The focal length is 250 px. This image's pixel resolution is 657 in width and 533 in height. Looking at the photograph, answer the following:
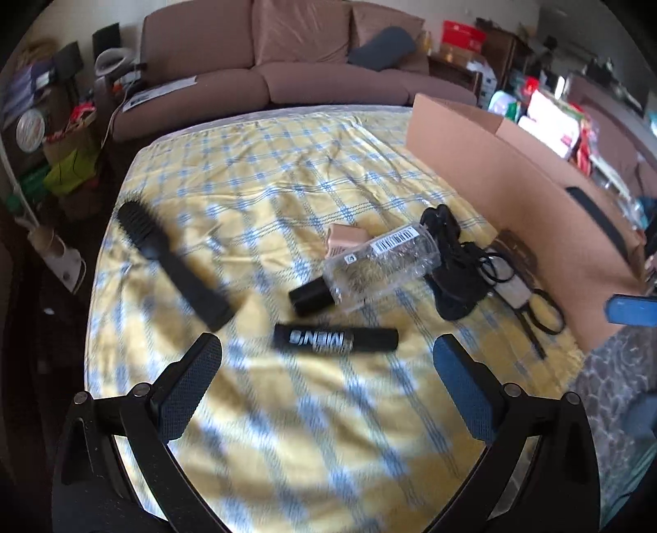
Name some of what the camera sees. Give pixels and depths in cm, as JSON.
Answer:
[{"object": "black hairbrush", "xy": [173, 263], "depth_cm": 16.7}, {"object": "black cap", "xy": [312, 297], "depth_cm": 14.9}, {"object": "yellow checked cloth", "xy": [255, 197], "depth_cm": 22.6}]

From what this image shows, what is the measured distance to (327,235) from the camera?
0.611 feet

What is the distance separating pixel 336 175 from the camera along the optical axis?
25.8 cm

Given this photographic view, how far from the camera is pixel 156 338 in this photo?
132mm

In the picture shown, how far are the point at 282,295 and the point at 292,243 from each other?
0.04m

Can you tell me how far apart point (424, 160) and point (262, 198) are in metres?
0.23

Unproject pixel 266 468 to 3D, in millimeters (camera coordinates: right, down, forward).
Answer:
(-31, 105, 96)

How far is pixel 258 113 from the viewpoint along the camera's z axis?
15.71 inches

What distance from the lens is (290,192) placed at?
23.2 centimetres

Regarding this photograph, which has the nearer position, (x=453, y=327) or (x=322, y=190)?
(x=453, y=327)

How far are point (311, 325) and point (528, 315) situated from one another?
0.597 ft

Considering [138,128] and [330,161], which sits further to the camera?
[138,128]

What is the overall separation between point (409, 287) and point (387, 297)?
21mm

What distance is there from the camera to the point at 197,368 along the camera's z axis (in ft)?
0.26

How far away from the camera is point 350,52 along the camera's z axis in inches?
42.19

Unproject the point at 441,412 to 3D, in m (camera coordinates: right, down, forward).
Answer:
(0.068, 0.087, 0.120)

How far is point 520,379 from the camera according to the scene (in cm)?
12.8
